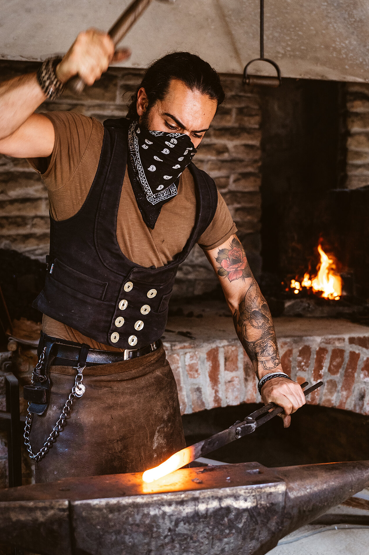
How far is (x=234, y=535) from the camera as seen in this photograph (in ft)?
3.86

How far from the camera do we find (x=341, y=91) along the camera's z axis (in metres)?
3.99

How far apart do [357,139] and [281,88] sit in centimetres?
61

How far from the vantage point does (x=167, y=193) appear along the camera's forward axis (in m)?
1.78

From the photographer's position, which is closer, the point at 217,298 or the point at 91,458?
the point at 91,458

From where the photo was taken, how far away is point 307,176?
429 cm

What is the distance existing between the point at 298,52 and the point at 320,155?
4.84 ft

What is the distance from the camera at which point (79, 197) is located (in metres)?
1.71

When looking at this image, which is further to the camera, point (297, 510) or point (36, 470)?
point (36, 470)

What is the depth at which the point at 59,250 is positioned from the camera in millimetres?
1740

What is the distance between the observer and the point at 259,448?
413 cm

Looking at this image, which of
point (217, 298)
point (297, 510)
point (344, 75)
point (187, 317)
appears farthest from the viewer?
point (217, 298)

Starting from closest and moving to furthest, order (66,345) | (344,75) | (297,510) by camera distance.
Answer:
(297,510) → (66,345) → (344,75)

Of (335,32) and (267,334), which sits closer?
(267,334)

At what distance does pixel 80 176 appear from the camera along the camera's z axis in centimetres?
170

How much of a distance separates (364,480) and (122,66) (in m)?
1.69

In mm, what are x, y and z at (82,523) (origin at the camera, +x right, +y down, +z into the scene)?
(-170, 411, 1112)

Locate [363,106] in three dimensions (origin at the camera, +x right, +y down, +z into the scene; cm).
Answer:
(104, -99, 397)

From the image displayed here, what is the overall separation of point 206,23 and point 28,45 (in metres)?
0.71

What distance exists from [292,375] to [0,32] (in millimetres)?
1808

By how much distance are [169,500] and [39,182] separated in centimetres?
284

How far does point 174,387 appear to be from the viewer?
6.65 ft

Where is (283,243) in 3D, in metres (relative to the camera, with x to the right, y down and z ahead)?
(0.60, -0.20, 4.09)
